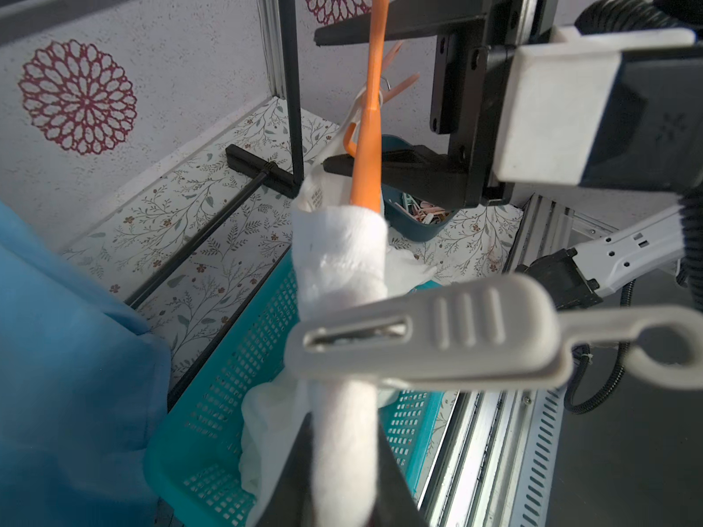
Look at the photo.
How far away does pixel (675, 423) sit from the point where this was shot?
The camera is 45.9 cm from pixel (675, 423).
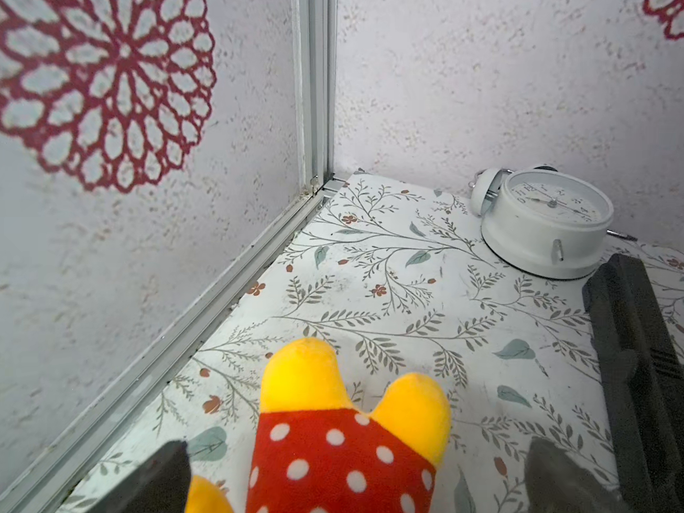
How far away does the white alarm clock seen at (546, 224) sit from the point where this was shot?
The camera is 30.5 cm from the white alarm clock seen at (546, 224).
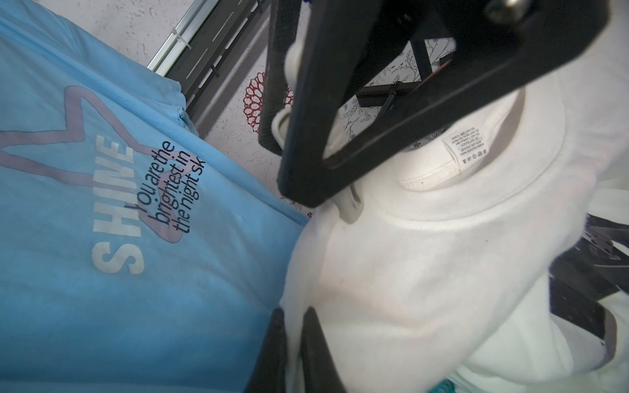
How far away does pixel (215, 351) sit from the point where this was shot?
The camera is 16.0 cm from pixel (215, 351).
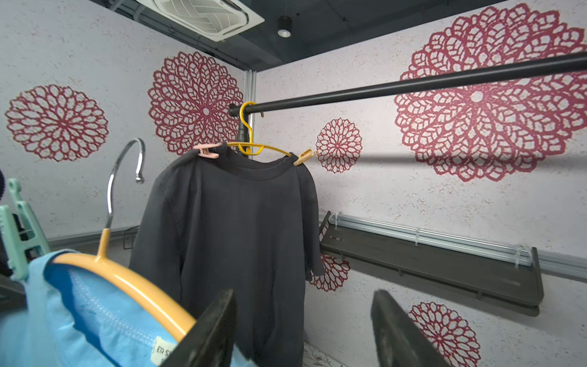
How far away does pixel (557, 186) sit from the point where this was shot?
The camera is 47.2 cm from pixel (557, 186).
